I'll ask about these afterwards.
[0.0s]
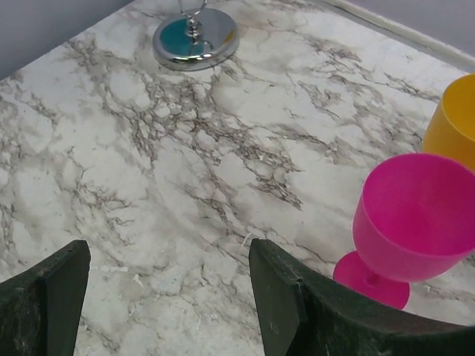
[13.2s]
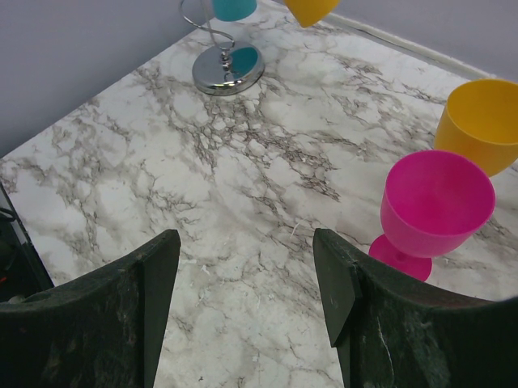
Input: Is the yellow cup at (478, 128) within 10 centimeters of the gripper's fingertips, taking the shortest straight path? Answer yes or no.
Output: no
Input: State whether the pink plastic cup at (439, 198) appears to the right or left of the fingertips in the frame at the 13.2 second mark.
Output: right
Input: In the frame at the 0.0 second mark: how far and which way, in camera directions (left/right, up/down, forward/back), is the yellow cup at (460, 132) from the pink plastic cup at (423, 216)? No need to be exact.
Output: 1 centimeter right, 6 centimeters up, 3 centimeters back
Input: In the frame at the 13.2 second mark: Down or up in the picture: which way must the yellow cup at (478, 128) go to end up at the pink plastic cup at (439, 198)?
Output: down
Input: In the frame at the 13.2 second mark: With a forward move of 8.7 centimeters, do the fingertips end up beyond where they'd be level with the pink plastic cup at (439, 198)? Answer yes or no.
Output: no
